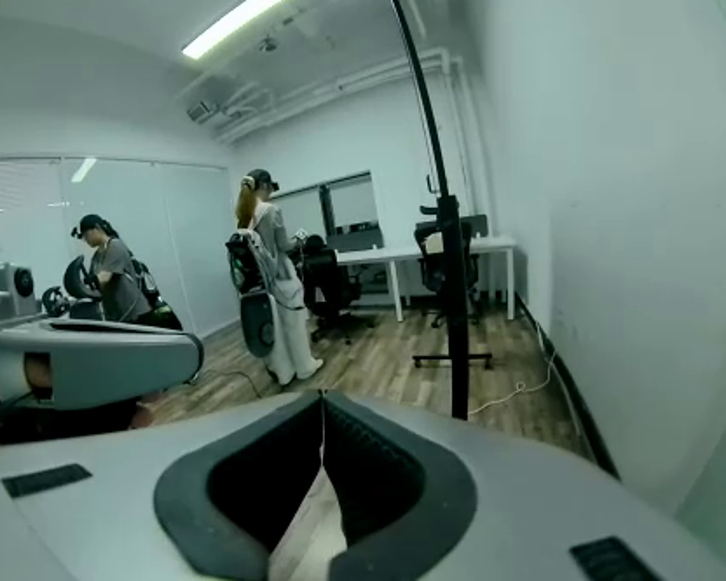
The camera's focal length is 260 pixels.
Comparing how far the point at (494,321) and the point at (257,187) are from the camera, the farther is the point at (494,321).
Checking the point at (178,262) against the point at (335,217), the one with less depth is the point at (178,262).
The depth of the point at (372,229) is 3.43m.
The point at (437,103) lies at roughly 2.77m from the camera.
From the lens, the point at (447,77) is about 2.54m away.
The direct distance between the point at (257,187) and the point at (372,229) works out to 1.93m.
